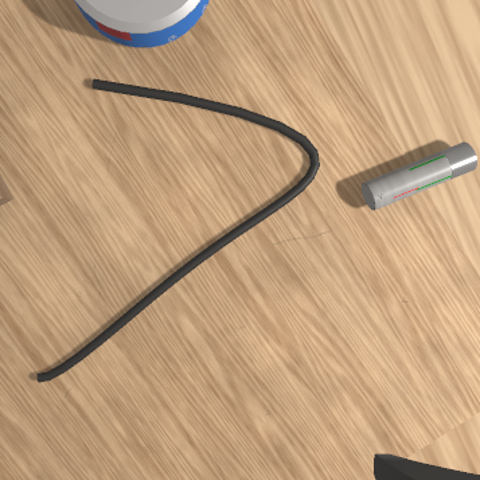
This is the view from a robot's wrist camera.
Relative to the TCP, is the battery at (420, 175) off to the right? yes
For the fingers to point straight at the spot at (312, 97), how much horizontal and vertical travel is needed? right: 8.3 cm, up: 11.9 cm
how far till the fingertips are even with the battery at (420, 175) 19.4 cm
